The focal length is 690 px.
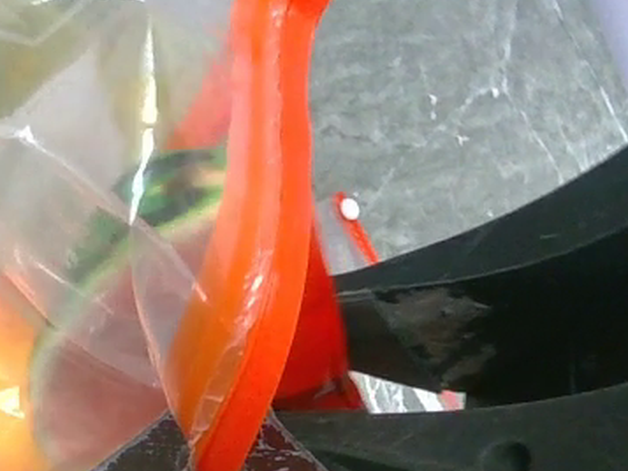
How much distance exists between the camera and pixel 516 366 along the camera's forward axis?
0.185 metres

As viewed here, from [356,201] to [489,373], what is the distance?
0.335 m

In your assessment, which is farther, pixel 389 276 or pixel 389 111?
pixel 389 111

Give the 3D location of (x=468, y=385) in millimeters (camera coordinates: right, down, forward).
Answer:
(44, 43, 199)

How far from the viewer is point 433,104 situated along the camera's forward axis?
0.596 meters

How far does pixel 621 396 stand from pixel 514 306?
0.152 feet

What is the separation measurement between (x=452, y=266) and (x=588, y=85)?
0.627m

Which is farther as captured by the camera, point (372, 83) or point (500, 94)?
point (500, 94)

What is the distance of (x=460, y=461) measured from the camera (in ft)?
0.438

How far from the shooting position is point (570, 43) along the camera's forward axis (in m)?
0.729

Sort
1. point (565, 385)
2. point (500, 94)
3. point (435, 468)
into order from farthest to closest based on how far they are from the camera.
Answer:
point (500, 94)
point (565, 385)
point (435, 468)

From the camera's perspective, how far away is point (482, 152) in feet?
2.003

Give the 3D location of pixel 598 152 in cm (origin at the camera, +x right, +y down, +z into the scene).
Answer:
(27.4, -7.9, 69.6)

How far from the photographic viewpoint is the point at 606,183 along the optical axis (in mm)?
147

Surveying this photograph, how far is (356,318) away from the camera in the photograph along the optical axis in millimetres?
178

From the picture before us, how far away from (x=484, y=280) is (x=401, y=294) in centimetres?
2.0

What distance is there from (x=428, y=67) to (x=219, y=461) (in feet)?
1.828

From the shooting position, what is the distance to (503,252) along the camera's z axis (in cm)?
15.8

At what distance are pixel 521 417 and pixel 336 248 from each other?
0.363 m

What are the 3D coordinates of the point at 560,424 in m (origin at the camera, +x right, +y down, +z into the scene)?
(0.045, 0.035, 0.127)

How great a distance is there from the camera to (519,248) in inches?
6.13

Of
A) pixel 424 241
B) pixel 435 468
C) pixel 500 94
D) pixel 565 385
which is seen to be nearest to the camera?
pixel 435 468

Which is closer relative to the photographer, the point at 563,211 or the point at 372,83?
the point at 563,211
